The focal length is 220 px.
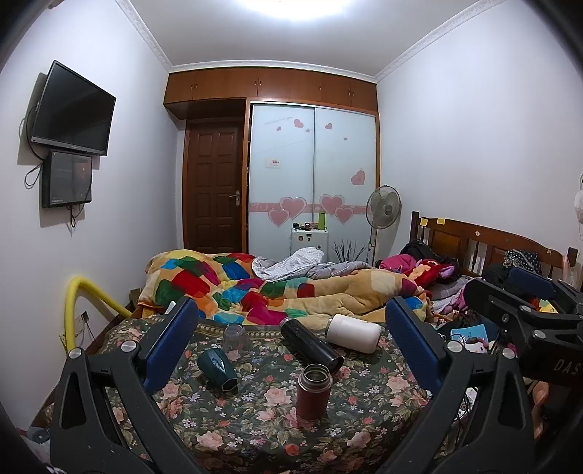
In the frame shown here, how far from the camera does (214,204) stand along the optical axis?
2.818m

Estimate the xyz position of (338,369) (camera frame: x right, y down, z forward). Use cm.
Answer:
(10.6, 30.9, 44.4)

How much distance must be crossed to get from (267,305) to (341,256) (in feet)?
5.636

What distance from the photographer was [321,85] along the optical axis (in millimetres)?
2135

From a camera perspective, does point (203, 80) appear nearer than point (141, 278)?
No

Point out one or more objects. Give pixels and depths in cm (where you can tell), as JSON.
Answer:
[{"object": "green cup", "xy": [218, 366], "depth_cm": 38.5}, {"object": "soft floral bedspread", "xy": [364, 401], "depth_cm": 34.8}, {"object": "upturned glass", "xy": [236, 337]}, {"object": "red flask", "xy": [314, 392], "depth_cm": 29.1}]

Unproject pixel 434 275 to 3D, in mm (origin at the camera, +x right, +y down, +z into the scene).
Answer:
(801, 228, 1063)

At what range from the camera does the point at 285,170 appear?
7.533 feet

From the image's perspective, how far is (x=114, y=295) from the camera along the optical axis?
1254 millimetres

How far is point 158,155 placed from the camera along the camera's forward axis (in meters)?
2.058

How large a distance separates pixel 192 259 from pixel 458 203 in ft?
5.603

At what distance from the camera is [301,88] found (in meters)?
2.112

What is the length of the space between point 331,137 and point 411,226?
4.208ft

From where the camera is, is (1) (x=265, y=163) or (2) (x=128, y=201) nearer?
(2) (x=128, y=201)

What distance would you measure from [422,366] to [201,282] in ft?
3.174

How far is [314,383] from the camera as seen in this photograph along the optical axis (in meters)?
0.294

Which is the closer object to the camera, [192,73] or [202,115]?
[192,73]

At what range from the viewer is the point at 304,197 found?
7.761 ft
